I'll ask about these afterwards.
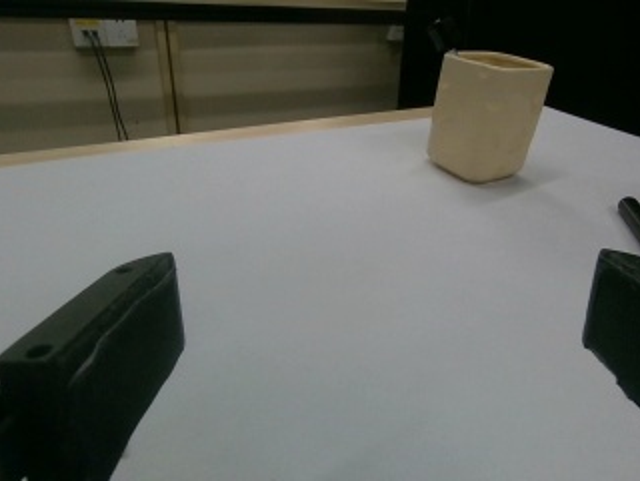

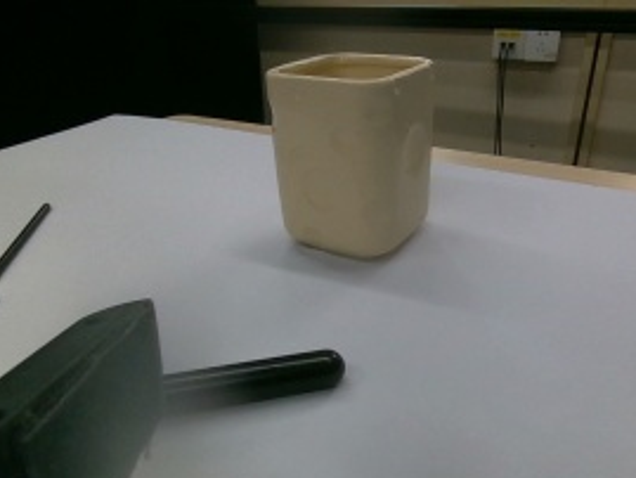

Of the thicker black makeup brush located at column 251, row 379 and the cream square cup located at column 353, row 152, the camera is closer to the thicker black makeup brush.
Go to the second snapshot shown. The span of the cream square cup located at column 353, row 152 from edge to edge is 3.8 in.
